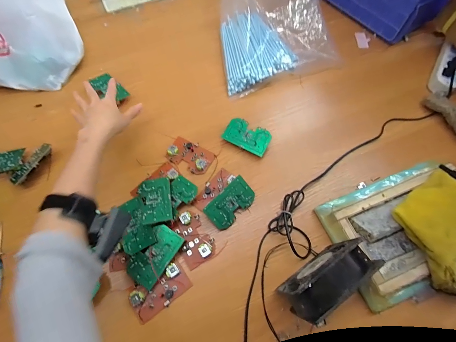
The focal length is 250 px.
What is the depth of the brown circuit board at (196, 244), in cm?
42.6
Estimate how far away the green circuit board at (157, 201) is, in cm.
43.0
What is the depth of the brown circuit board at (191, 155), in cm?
49.3
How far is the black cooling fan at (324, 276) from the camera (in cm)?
34.4
